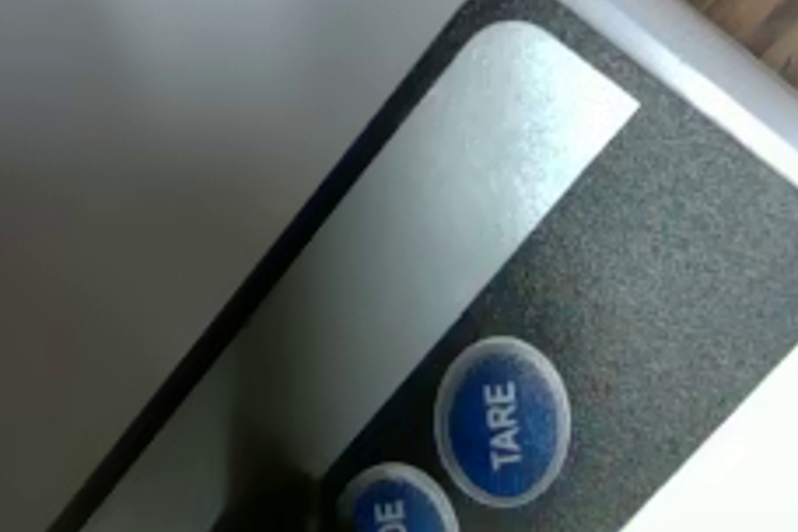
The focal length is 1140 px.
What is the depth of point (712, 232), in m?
0.088
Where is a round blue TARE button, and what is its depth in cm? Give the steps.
Pixel: (502, 400)
Endpoints: (439, 421), (568, 421)
Size in pixels = 568 - 439 = 129 px
Physical size ≈ 1.1 cm
Distance = focal length · physical size / size in pixels = 1140 · 1.1 / 129 = 9.7 cm
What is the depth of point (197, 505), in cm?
9.6
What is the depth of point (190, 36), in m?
0.085
